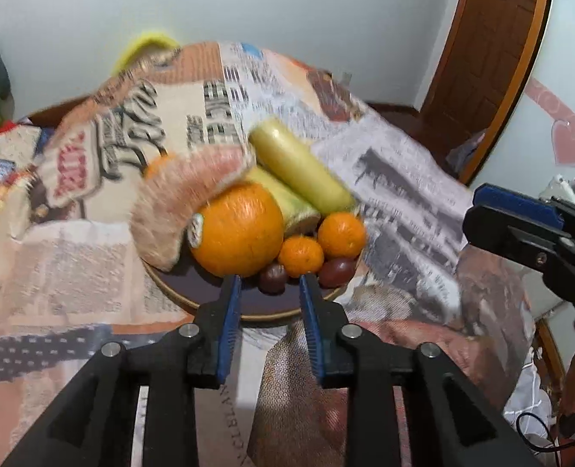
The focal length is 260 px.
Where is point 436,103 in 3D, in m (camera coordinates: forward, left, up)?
(1.763, -1.279, 1.060)

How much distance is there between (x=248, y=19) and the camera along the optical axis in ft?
3.42

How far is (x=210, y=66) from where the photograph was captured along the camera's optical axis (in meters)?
0.43

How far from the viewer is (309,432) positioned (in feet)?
0.39

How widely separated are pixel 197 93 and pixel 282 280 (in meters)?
0.37

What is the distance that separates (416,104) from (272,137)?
7.793 feet

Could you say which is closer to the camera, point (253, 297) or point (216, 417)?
point (216, 417)

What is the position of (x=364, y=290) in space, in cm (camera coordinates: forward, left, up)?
(19.4, -5.9, -4.4)

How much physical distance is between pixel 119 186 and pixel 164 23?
126.5cm

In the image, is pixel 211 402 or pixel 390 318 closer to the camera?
pixel 211 402

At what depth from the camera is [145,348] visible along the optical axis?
6.9 cm

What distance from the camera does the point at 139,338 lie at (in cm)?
14.0

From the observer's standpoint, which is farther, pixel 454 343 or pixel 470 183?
pixel 470 183

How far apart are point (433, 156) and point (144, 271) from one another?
1.96 meters

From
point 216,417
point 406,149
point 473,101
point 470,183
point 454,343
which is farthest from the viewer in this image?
point 473,101

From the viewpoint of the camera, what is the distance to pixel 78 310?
13.1cm

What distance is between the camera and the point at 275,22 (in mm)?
1103

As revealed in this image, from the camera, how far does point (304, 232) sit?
20.5cm

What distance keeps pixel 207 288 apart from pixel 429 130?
2376 mm

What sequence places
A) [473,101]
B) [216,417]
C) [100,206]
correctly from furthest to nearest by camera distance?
[473,101] → [100,206] → [216,417]

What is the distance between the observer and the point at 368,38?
1357 millimetres

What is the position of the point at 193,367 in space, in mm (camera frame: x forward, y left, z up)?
(67, 27, -40)

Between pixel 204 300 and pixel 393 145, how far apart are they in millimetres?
354
